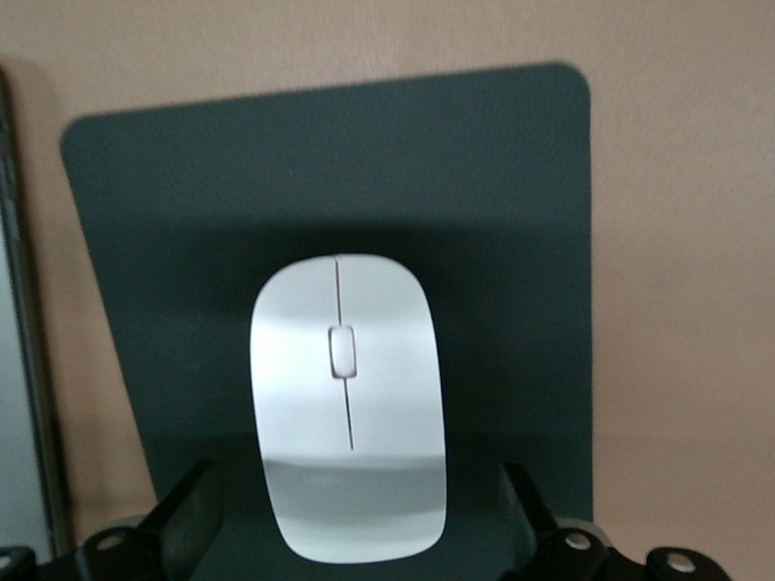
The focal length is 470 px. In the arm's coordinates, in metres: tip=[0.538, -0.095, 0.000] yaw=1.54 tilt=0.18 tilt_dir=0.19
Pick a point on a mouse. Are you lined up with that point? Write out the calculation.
Mouse: at (345, 378)
Where the gripper would land: (361, 473)
Offset right in the picture ~ -0.003 m
Offset up in the picture ~ 0.044 m
Picture right, in the arm's axes = (cos(yaw), sin(yaw)) = (cos(1.54), sin(1.54)) = (0.031, 1.000)
Picture up, in the arm's axes = (-sin(yaw), cos(yaw)) = (-1.000, 0.031)
Move = offset right * picture right + offset up * picture up = -0.003 * (0.031, 1.000) + 0.044 * (-1.000, 0.031) = (-0.044, -0.002) m
Goal = tip + move = (0.538, -0.095) + (-0.044, -0.002) = (0.494, -0.097) m
Distance to move = sqrt((-0.044)**2 + (-0.002)**2) = 0.044 m
Lined up (within 0.02 m)? 0.044 >= 0.02, so no
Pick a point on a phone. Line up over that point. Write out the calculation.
Phone: at (33, 517)
Where the gripper would land: (361, 473)
Offset right in the picture ~ -0.112 m
Offset up in the picture ~ -0.008 m
Picture right, in the arm's axes = (cos(yaw), sin(yaw)) = (cos(1.54), sin(1.54)) = (0.031, 1.000)
Picture up, in the arm's axes = (-sin(yaw), cos(yaw)) = (-1.000, 0.031)
Move = offset right * picture right + offset up * picture up = -0.112 * (0.031, 1.000) + (-0.008) * (-1.000, 0.031) = (0.005, -0.112) m
Goal = tip + move = (0.538, -0.095) + (0.005, -0.112) = (0.543, -0.207) m
Distance to move = sqrt(0.005**2 + (-0.112)**2) = 0.112 m
Lined up before the move (within 0.02 m)? 0.112 >= 0.02, so no
